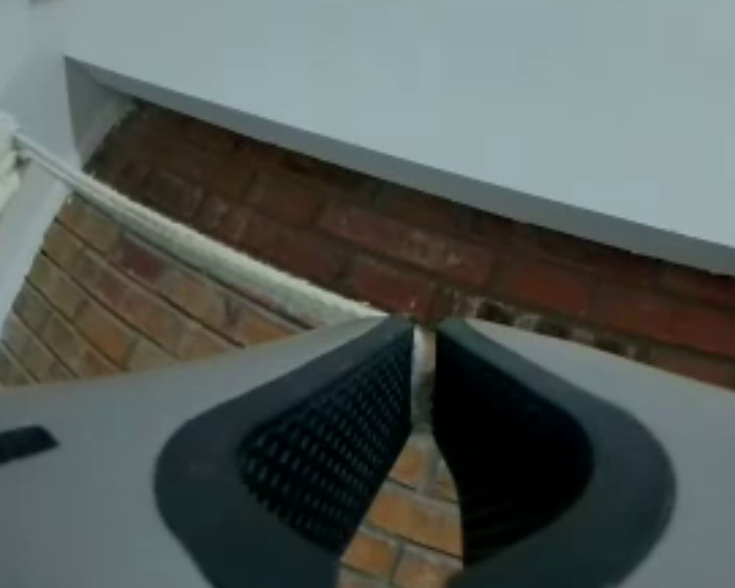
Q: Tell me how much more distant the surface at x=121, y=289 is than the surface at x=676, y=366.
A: around 19.8 cm
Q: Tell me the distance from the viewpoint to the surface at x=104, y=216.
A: around 63.6 cm
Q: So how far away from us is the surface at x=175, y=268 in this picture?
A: around 58.4 cm
